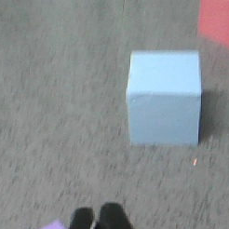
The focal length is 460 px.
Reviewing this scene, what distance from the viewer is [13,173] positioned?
15.49 inches

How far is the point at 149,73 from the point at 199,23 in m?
0.174

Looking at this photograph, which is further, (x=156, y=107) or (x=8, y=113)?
(x=8, y=113)

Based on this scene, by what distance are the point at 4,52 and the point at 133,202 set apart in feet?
0.877

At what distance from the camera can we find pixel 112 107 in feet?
1.480

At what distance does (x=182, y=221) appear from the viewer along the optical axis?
1.144 feet

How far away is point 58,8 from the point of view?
1.999 feet

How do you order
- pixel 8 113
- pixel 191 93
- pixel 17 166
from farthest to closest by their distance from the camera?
pixel 8 113 > pixel 17 166 > pixel 191 93

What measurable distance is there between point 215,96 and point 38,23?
25.4cm

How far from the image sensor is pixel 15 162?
404 mm

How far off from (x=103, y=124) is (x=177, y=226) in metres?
0.130

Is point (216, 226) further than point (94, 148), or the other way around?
point (94, 148)

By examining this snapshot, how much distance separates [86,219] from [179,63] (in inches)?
12.19

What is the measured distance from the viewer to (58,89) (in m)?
0.479

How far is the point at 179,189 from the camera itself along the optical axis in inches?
14.60

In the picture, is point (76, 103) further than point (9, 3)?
No

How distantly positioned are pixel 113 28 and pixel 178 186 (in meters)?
0.256

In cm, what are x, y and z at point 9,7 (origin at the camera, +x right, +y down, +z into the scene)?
(-14.3, -14.7, 62.3)

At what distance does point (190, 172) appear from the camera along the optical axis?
384 mm

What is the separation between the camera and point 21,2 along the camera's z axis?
0.630 meters

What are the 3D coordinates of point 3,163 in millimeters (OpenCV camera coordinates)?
(-99, 43, 404)

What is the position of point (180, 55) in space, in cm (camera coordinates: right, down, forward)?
(5.8, -5.2, 40.9)

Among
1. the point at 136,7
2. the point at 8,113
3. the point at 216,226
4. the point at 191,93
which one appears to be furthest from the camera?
the point at 136,7
